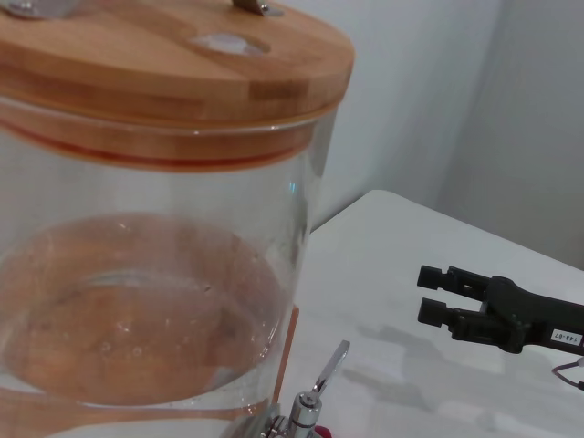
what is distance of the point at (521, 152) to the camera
105.6 centimeters or so.
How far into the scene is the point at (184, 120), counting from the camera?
Close to 15.6 centimeters.
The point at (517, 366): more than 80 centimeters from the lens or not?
no
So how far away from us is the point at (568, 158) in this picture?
It's about 102.4 centimeters away.
